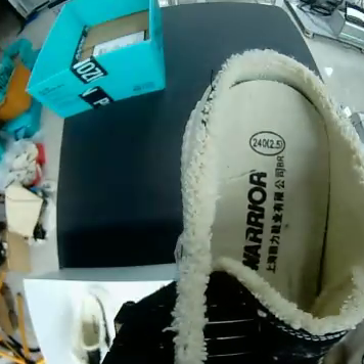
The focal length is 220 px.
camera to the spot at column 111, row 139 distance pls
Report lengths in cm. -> 46.7
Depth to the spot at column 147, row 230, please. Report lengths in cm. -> 41.4
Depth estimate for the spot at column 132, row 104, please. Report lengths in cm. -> 48.1
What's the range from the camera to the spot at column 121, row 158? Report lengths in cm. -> 45.4
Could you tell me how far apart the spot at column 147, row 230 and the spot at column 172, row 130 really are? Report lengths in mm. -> 214
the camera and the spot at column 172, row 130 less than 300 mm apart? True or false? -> False.
